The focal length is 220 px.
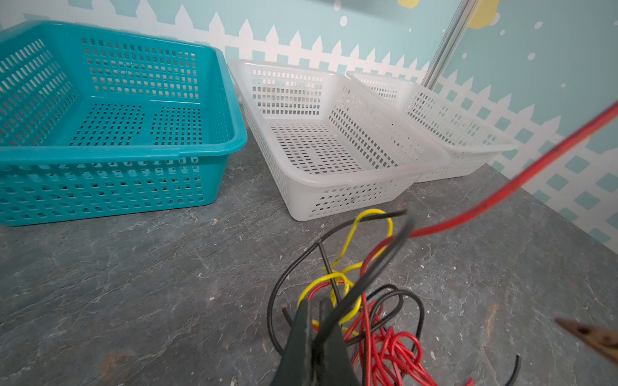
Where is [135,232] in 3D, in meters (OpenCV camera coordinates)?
(-0.190, 0.040, 0.247)

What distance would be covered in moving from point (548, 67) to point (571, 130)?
6.02 inches

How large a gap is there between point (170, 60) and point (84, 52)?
12.2cm

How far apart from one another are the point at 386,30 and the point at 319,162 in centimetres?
46.2

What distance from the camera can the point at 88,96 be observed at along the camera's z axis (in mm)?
391

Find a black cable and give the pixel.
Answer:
(373, 270)

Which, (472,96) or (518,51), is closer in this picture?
(518,51)

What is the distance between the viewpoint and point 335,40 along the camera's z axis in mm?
566

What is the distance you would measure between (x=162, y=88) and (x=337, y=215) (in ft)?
1.35

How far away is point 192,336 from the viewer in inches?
7.62

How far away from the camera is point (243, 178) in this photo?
34.4 centimetres

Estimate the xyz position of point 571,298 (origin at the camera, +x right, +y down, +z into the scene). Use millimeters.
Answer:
(385, 145, 318)

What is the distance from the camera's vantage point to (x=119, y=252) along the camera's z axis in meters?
0.23

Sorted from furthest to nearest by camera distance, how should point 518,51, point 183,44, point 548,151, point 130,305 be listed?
point 518,51, point 548,151, point 183,44, point 130,305

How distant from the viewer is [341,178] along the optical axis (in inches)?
8.63

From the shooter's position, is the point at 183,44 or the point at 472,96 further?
the point at 472,96

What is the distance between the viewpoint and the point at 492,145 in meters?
0.39

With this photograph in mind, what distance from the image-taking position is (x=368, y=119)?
43.8 cm
